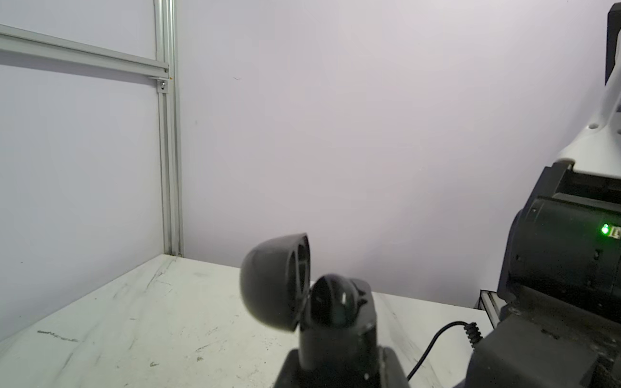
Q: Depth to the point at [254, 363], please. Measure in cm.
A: Close to 46.2 centimeters.
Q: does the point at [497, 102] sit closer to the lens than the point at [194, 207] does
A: yes
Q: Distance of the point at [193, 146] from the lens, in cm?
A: Around 78.1 centimeters.
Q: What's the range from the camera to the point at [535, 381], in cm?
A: Roughly 11.7 centimeters from the viewpoint.
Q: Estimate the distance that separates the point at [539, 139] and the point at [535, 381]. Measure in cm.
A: Roughly 60.1 centimeters in a straight line.
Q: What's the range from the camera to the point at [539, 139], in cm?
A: The depth is 57.5 centimeters.
